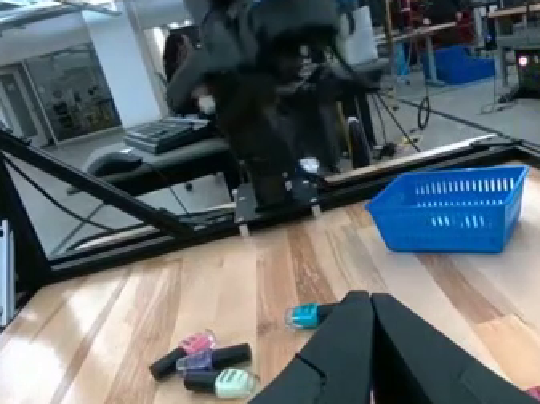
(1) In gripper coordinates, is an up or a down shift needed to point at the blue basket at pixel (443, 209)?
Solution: down
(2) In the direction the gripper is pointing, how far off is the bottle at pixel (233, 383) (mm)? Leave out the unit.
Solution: 235
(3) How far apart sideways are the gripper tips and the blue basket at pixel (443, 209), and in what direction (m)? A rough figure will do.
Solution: 0.11 right
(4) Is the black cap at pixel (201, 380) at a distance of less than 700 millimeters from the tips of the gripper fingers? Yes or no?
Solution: Yes
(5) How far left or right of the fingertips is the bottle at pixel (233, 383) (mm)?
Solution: 80 left
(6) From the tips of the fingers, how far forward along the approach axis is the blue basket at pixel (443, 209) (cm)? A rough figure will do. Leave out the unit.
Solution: 40
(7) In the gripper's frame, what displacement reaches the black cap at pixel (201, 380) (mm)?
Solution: 108 left, 206 down, 246 forward
